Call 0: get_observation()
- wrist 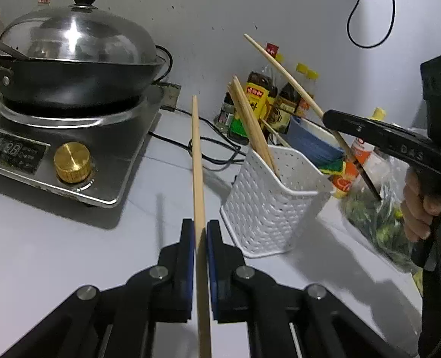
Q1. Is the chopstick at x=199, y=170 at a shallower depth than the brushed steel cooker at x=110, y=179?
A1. yes

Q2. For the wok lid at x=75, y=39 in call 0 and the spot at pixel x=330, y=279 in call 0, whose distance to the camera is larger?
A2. The farther one is the spot at pixel x=330, y=279 in call 0.

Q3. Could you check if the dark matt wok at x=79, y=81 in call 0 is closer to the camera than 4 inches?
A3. no

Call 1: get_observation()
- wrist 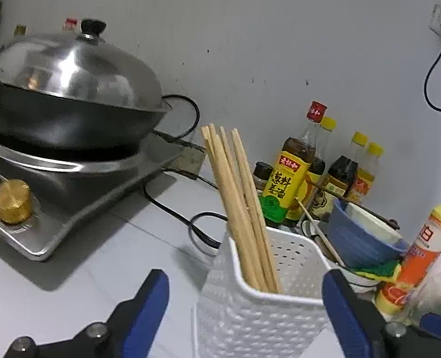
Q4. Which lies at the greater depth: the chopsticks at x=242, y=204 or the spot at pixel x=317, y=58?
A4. the spot at pixel x=317, y=58

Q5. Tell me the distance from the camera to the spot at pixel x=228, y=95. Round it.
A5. Approximately 24 inches.

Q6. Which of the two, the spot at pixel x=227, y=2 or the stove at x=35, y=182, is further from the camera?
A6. The spot at pixel x=227, y=2 is deeper.

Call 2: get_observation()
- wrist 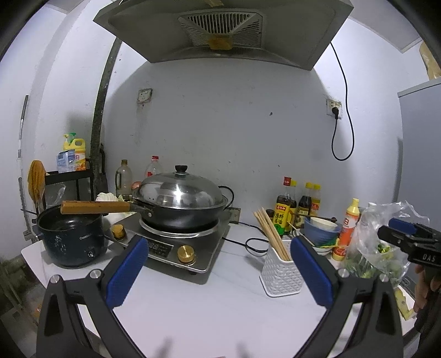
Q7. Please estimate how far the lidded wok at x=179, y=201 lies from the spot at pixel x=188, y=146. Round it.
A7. Looks like 17 inches.

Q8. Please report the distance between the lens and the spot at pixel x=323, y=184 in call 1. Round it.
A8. 22 inches or so.

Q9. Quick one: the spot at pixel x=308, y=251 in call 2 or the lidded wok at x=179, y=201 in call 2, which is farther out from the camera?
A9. The lidded wok at x=179, y=201 in call 2 lies farther out.

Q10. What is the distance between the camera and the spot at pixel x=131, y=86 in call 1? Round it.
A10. It's roughly 13 inches from the lens.

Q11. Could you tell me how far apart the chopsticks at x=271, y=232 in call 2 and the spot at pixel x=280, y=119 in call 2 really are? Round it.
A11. About 22 inches apart.

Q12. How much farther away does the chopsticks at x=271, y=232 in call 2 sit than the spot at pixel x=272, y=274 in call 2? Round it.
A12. 2 inches more distance.

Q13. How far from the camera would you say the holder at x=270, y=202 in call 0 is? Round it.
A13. It's roughly 10 inches from the lens.

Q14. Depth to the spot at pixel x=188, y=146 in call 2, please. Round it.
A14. 32 inches from the camera.

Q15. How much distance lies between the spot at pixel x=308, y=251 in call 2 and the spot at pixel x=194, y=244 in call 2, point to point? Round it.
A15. That's roughly 15 inches.

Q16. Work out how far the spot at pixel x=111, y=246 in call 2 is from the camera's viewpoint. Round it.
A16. It's about 18 inches away.

